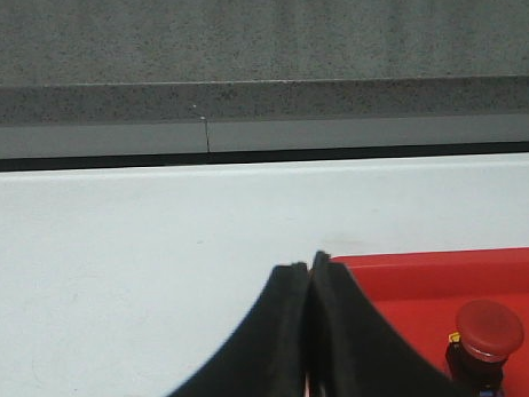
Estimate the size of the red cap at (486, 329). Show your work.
True size ~ 3.5 cm
Endpoints: (466, 350), (508, 309)
Size in the image = sqrt((508 - 466)**2 + (350 - 309)**2) = 59 px
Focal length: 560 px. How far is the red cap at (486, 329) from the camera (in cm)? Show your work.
Depth = focal length * true size / size in the image = 560 * 3.5 / 59 = 33.2 cm
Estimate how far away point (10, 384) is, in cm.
38.0
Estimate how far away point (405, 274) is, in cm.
42.9
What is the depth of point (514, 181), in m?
0.564
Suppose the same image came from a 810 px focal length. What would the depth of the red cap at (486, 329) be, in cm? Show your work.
Depth = focal length * true size / size in the image = 810 * 3.5 / 59 = 48.1 cm
